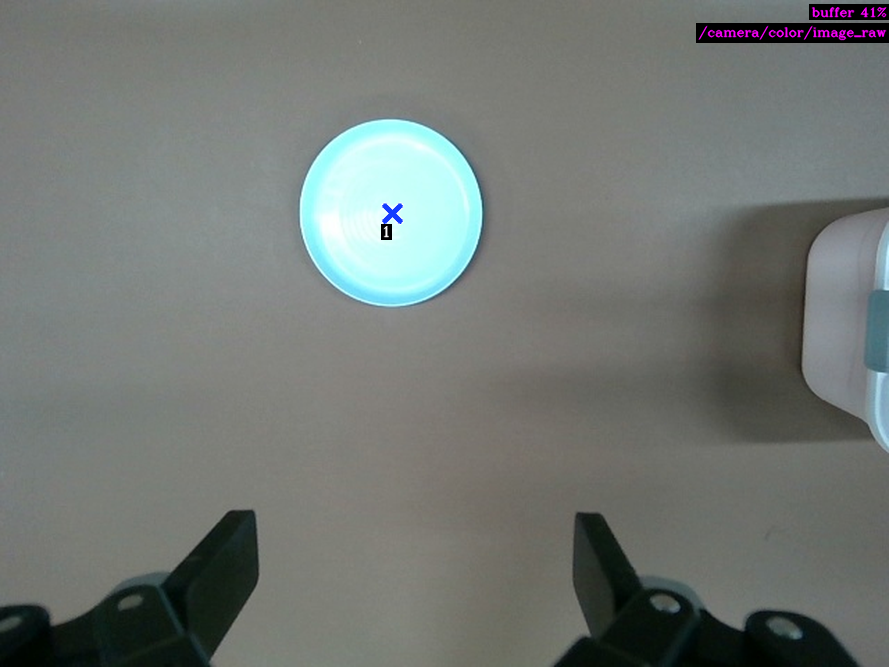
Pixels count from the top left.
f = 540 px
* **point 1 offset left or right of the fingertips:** left 49 mm
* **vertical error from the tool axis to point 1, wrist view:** up 157 mm
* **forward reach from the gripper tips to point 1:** 406 mm
